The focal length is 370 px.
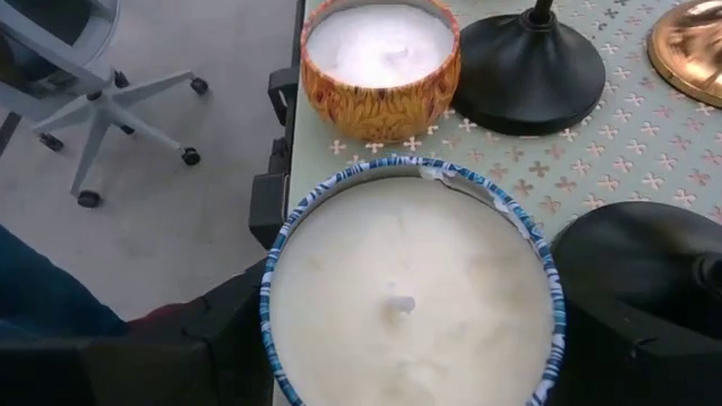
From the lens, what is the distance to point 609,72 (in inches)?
6.35

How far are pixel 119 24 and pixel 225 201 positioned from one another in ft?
4.24

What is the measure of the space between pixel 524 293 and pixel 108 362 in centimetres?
6.8

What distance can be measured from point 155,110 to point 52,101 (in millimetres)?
524

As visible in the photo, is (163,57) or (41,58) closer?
(41,58)

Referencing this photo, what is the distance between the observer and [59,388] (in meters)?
0.04

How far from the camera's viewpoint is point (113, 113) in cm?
133.7

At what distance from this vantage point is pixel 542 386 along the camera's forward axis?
6.5 cm

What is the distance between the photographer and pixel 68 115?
134.6cm

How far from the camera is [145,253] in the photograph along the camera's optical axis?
1.23 metres

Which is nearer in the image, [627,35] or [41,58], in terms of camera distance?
[627,35]

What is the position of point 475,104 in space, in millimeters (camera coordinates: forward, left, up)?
(151, -47, 41)

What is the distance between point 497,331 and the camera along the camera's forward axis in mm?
71

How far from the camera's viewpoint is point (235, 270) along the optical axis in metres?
1.17

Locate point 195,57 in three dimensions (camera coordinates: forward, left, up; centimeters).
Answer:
(167.4, 76.0, 66.9)

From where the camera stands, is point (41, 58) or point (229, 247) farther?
point (229, 247)

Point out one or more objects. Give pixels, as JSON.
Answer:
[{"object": "blue-rimmed candle tin", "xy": [412, 299]}]

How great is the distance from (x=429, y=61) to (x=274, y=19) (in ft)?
6.18
